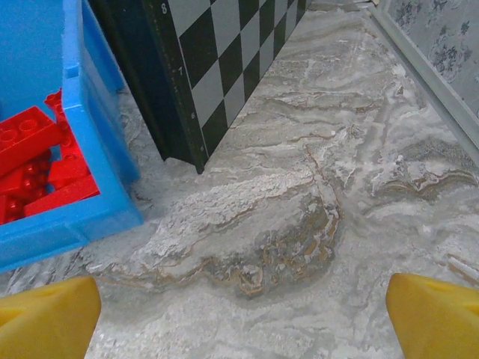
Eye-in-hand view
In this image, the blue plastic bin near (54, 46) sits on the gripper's left.
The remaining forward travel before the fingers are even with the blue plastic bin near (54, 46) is 10.4 inches.
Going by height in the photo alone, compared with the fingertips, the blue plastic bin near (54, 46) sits higher.
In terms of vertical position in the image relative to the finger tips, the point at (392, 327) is further down.
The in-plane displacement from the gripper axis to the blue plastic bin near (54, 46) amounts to 7.7 inches to the left and 2.7 inches up.
